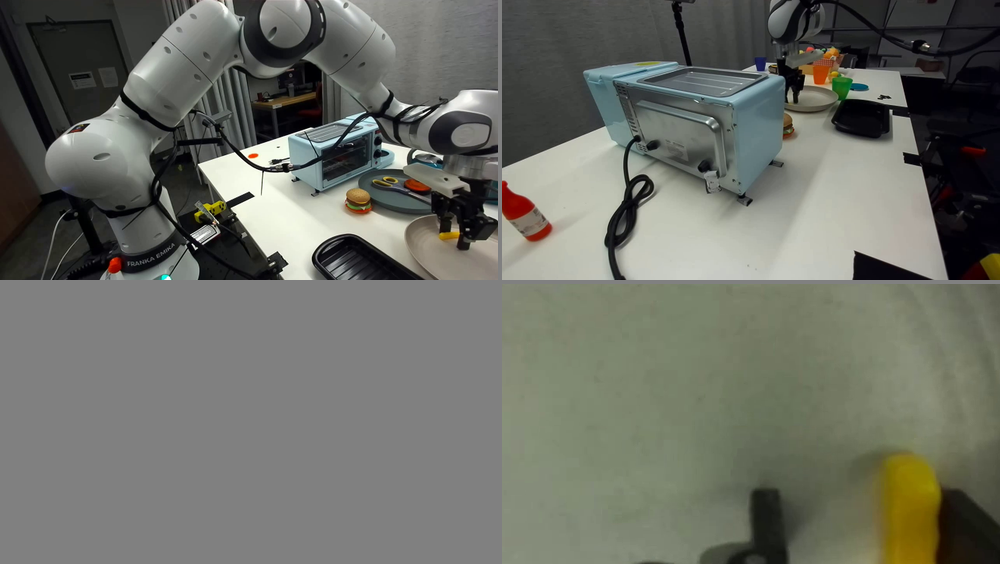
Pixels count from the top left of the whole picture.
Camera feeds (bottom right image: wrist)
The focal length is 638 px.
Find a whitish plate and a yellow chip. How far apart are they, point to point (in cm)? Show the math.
Whitish plate: pixel (568, 350), depth ~ 17.1 cm
Yellow chip: pixel (909, 553), depth ~ 16.4 cm
Gap in the image plane ~ 10.4 cm
Depth gap = 17.1 - 16.4 = 0.7 cm
Distance = sqrt(gap in the image plane**2 + depth gap**2) = sqrt(10.4**2 + 0.7**2) = 10.4 cm
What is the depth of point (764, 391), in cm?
16.8
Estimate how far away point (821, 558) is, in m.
0.177
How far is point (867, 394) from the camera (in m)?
0.165
